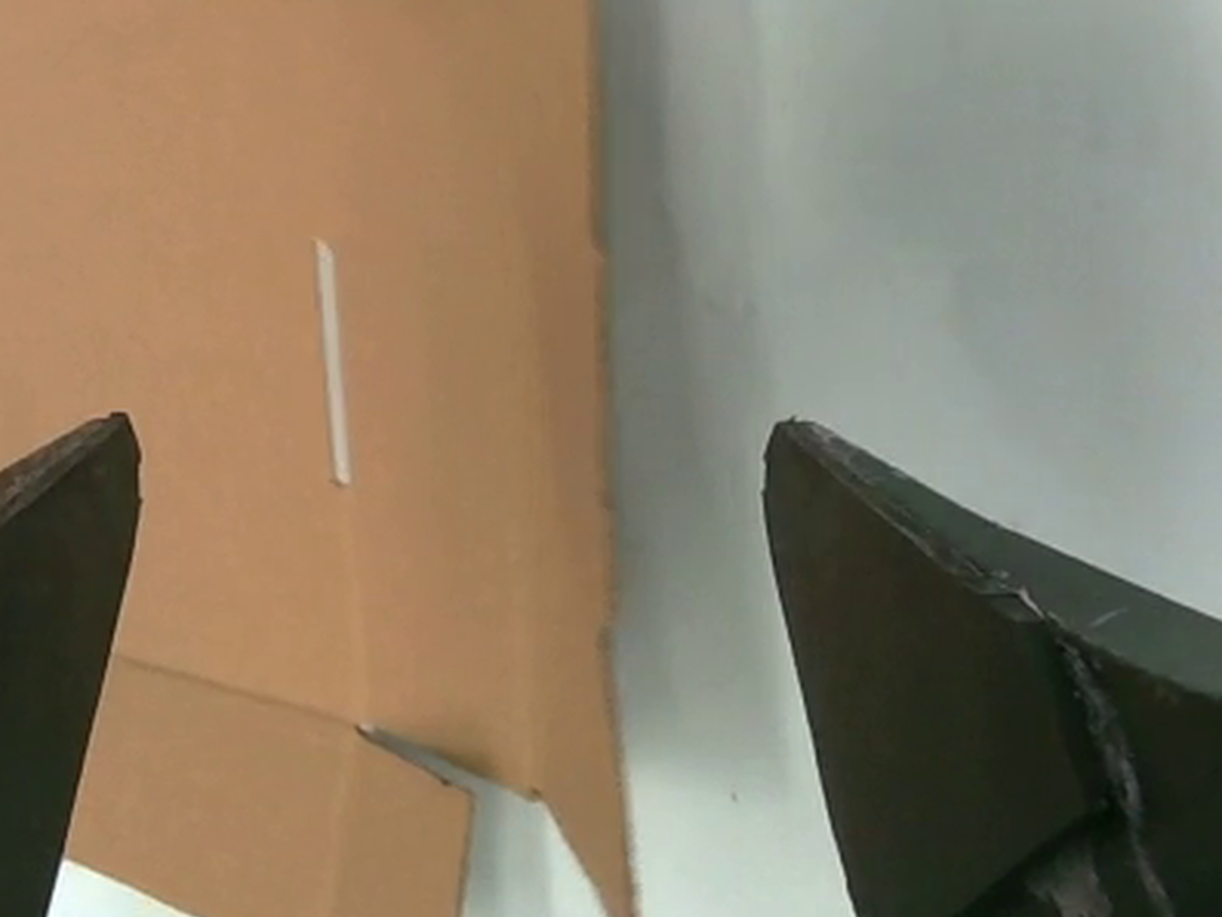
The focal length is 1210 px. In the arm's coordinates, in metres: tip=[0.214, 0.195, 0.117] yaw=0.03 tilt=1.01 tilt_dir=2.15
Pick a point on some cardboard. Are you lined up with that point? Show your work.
Cardboard: at (81, 164)
Spot straight below the gripper: (802, 361)
Gap right in the image ~ -0.219 m
Gap up in the image ~ 0.044 m
Image right, in the arm's axes = (cos(yaw), sin(yaw)) = (cos(0.03), sin(0.03)) = (1.000, 0.030)
Image up, in the arm's axes = (-sin(yaw), cos(yaw)) = (-0.030, 1.000)
Move = gap right * image right + gap up * image up = -0.219 * (1.000, 0.030) + 0.044 * (-0.030, 1.000) = (-0.220, 0.037) m
Target = tip + move = (0.214, 0.195) + (-0.220, 0.037) = (-0.006, 0.232) m
Length of the move = sqrt((-0.220)**2 + 0.037**2) = 0.223 m
Lined up (within 0.02 m)? 0.223 >= 0.02, so no
